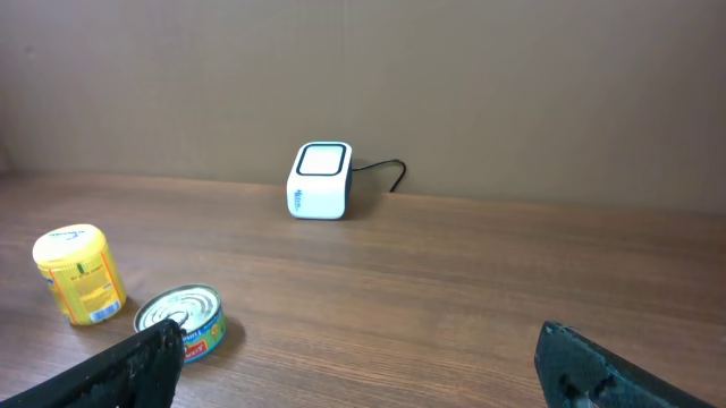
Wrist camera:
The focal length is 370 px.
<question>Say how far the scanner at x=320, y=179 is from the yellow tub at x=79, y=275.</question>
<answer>Somewhere around 30.8 cm.</answer>
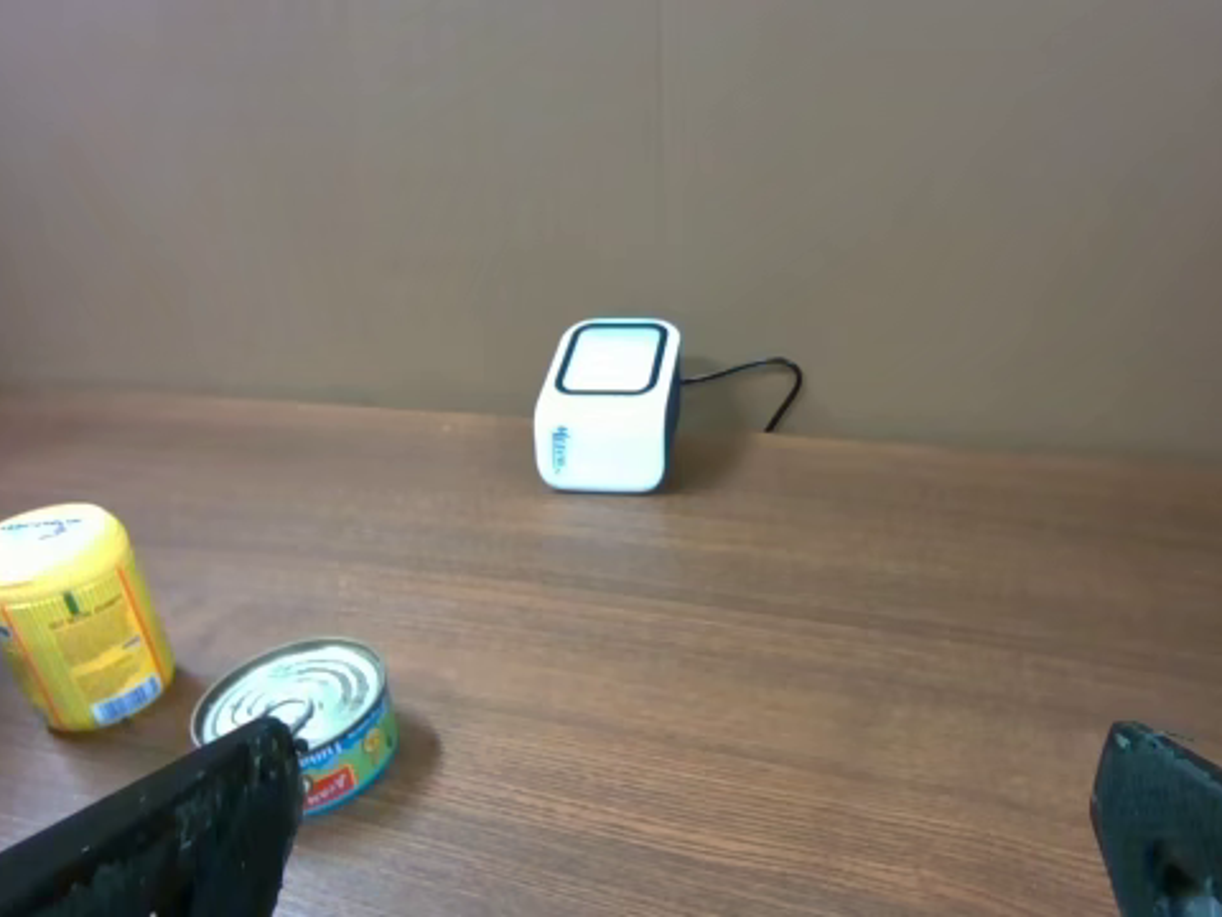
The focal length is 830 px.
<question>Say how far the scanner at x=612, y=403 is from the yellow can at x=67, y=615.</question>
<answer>Somewhere around 30.9 cm.</answer>
